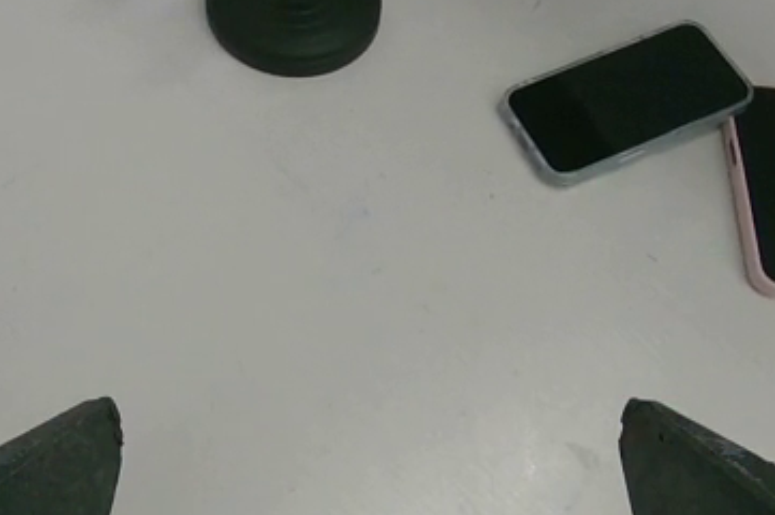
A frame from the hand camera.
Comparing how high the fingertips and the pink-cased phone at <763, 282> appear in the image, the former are lower.
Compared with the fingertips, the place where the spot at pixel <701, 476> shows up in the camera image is lower.
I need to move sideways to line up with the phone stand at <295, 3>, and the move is 5 centimetres to the left.
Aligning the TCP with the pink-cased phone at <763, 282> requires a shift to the right.
